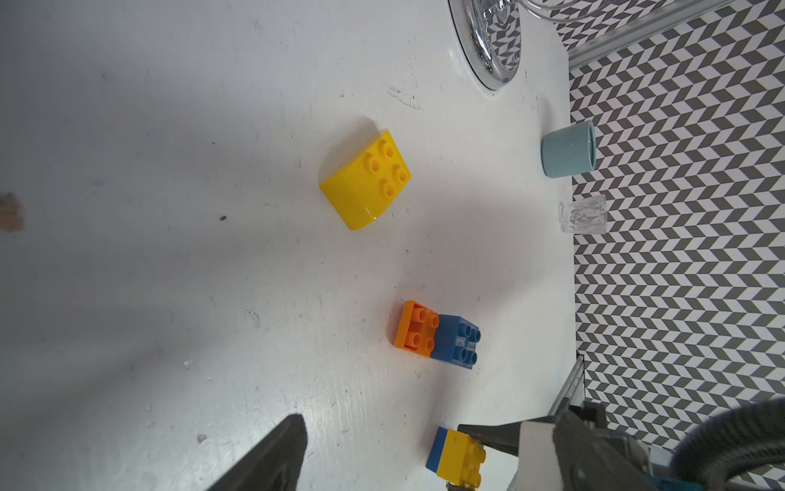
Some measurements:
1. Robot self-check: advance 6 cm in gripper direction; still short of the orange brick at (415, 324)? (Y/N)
Y
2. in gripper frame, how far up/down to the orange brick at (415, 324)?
down by 4.2 cm
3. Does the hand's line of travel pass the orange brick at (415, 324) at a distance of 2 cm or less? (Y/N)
N
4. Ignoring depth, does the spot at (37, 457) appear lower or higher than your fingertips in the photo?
lower
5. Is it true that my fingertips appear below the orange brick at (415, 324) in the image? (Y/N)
Y
